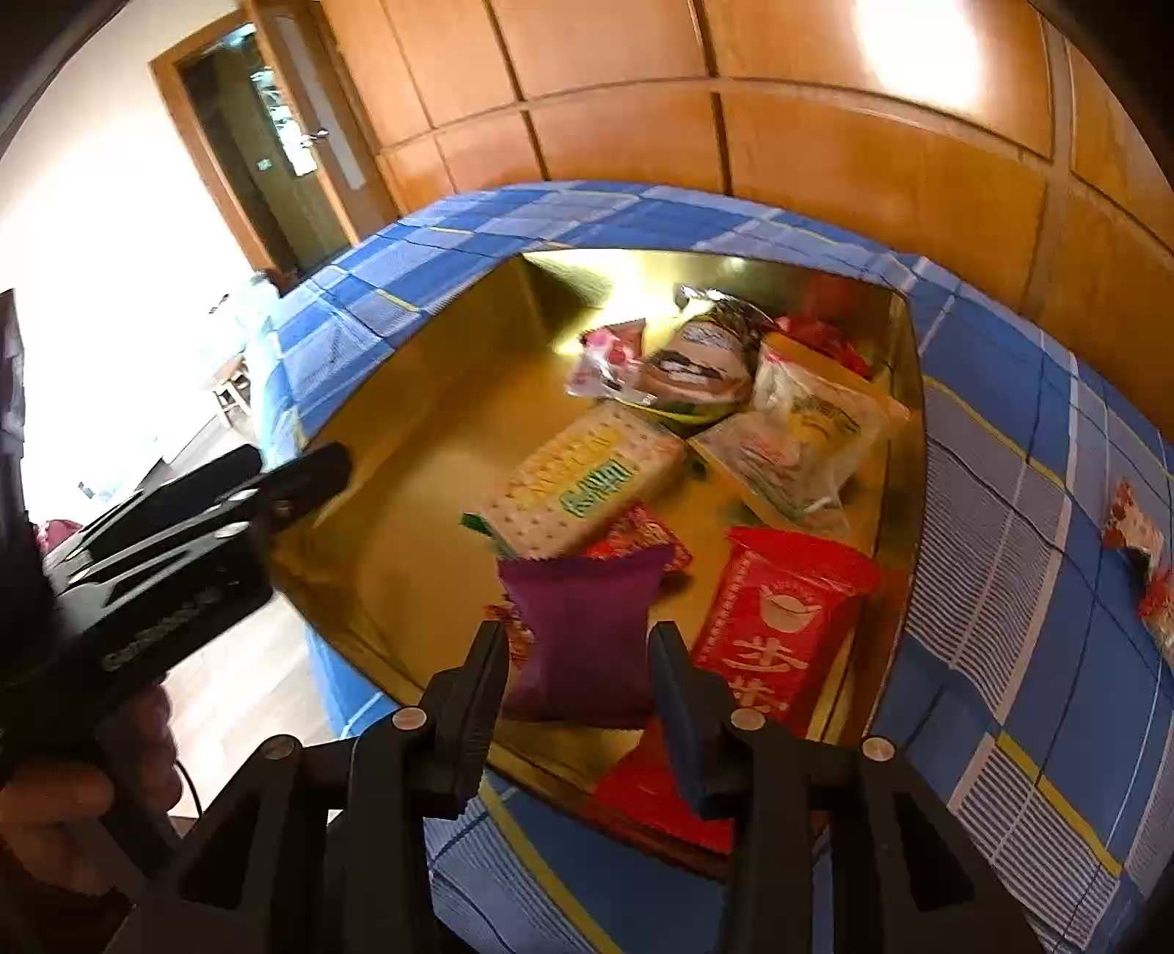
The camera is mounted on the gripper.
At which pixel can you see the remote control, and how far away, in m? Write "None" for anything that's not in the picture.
None
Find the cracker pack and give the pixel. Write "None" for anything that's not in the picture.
x=588, y=478
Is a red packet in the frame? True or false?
True
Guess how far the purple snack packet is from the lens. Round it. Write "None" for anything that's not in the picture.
0.14 m
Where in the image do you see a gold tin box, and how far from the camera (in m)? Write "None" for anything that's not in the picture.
x=412, y=397, 0.28 m
